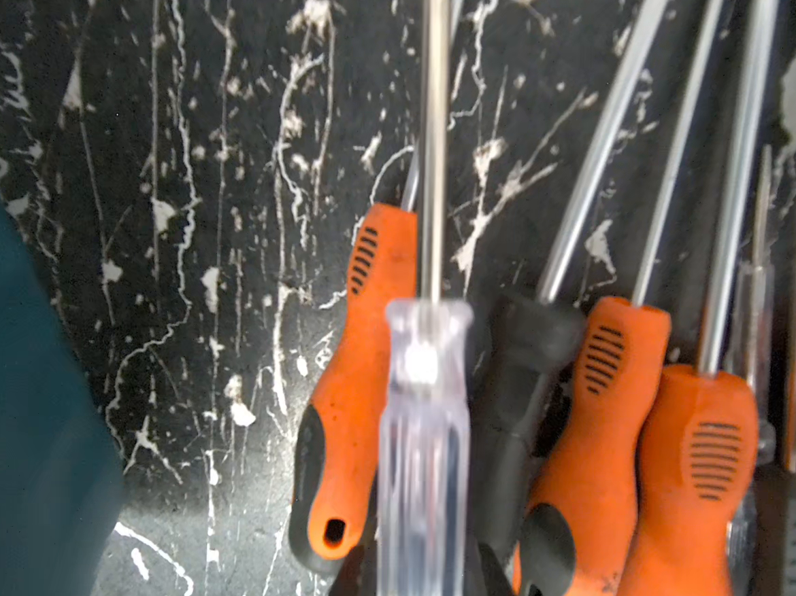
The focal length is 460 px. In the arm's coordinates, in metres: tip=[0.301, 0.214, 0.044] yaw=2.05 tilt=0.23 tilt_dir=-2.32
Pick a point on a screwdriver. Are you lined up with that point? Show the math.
Screwdriver: at (335, 464)
Where the gripper would land: (437, 471)
Offset right in the image ≈ -0.022 m
Offset up in the image ≈ 0.017 m
Image right, in the arm's axes = (cos(yaw), sin(yaw)) = (cos(2.05), sin(2.05)) = (-0.461, 0.887)
Image up, in the arm's axes = (-sin(yaw), cos(yaw)) = (-0.887, -0.461)
Move = offset right × image right + offset up × image up = -0.022 × (-0.461, 0.887) + 0.017 × (-0.887, -0.461) = (-0.005, -0.027) m
New position = tip + move = (0.301, 0.214) + (-0.005, -0.027) = (0.296, 0.187) m
Distance to move = √((-0.005)² + (-0.027)²) = 0.027 m
Lined up (within 0.02 m)? 0.027 ≥ 0.02, so no
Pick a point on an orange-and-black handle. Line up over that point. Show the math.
Orange-and-black handle: at (575, 537)
Where the gripper would land: (437, 471)
Offset right in the image ≈ 0.032 m
Offset up in the image ≈ 0.003 m
Image right, in the arm's axes = (cos(yaw), sin(yaw)) = (cos(2.05), sin(2.05)) = (-0.461, 0.887)
Image up, in the arm's axes = (-sin(yaw), cos(yaw)) = (-0.887, -0.461)
Move = offset right × image right + offset up × image up = 0.032 × (-0.461, 0.887) + 0.003 × (-0.887, -0.461) = (-0.017, 0.027) m
New position = tip + move = (0.301, 0.214) + (-0.017, 0.027) = (0.284, 0.241) m
Distance to move = √((-0.017)² + 0.027²) = 0.032 m
Already lined up (within 0.02 m)? 0.032 ≥ 0.02, so no
